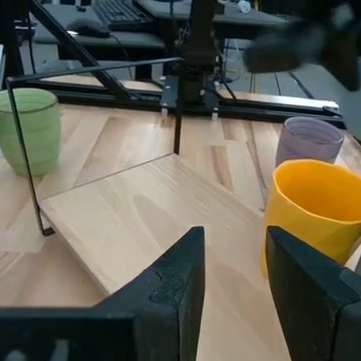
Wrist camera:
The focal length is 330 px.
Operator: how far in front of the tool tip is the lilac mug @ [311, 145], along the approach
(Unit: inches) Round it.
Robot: 13 inches.
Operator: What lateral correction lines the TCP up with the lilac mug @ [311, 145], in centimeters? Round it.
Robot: Right 13 centimeters.
